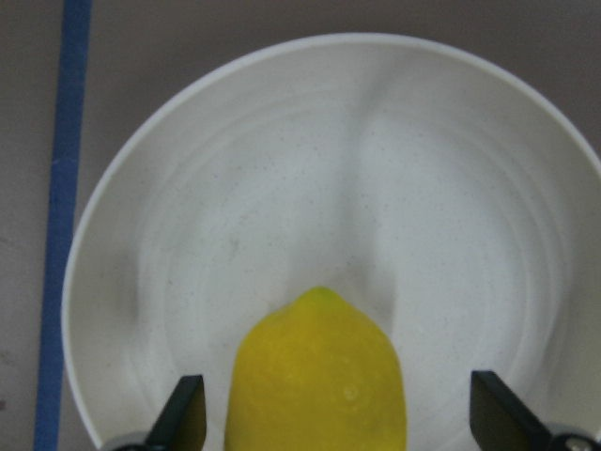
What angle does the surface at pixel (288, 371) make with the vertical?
51 degrees.
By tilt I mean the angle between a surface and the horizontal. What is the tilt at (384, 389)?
44 degrees.
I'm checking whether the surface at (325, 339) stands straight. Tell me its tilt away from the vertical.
36 degrees.
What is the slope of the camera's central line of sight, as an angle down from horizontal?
81 degrees.
